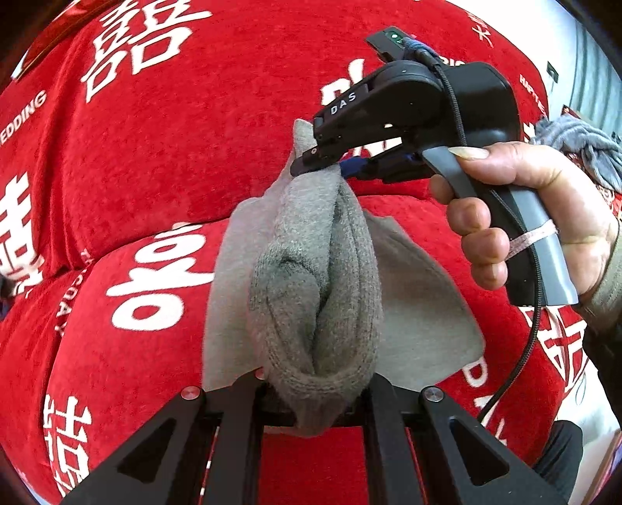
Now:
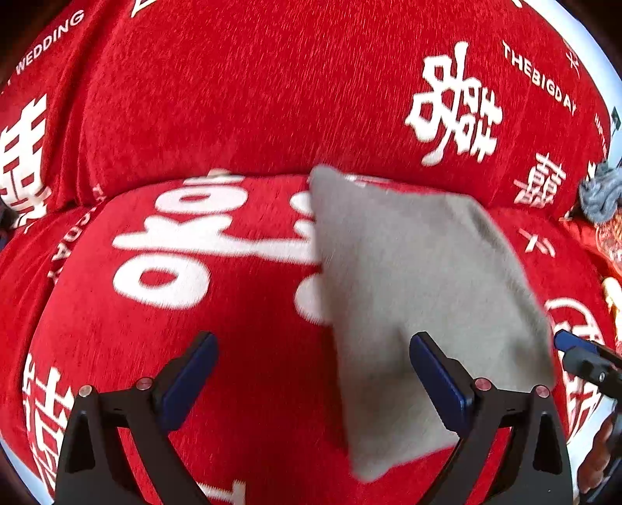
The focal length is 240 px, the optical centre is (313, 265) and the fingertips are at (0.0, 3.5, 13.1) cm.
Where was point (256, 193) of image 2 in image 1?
[212, 235]
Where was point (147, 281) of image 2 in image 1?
[138, 315]
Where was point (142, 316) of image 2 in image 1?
[138, 340]
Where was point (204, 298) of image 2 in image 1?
[182, 319]
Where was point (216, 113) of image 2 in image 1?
[168, 178]
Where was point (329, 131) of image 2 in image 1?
[256, 173]
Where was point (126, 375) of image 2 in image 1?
[131, 385]
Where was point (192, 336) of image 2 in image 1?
[176, 346]
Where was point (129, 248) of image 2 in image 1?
[120, 295]
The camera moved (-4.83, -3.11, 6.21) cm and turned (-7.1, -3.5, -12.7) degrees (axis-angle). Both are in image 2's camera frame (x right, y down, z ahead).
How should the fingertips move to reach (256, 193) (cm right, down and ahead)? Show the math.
Same point in image 1: (212, 235)
Lens distortion: too large to triangulate
Depth by eye ≈ 29.8 cm
Right of the camera ≈ -7.4 cm
Down from the camera ≈ -9.5 cm
Offset = (right, down, depth) − fingertips = (-7.4, -9.5, 29.8) − (0.0, 3.5, 13.1) = (-7.4, -13.0, 16.7) cm
Would closing now pinch that exact spot? no
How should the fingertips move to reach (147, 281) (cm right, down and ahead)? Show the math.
Same point in image 1: (138, 315)
Lens distortion: large, but it mostly cancels out here
Without the rotation = (138, 315) rotated by (7.1, 3.5, 12.7) degrees = (158, 248)
Parallax in y = 248 − 281 = -33 px
Pixels from centre = 248 − 265 = -17 px
Depth = (focal length × move down − pixels from centre × move ahead) / parallax = (240 × (-3.11) − (-17) × 6.21) / (-33) = (-746.4 − (-105.57)) / (-33) = -640.83 / (-33) = 19.4 cm
Right of the camera ≈ -16.2 cm
Down from the camera ≈ 1.5 cm
Offset = (right, down, depth) − fingertips = (-16.2, 1.5, 19.4) − (0.0, 3.5, 13.1) = (-16.2, -2.0, 6.3) cm
Would closing now pinch that exact spot? no
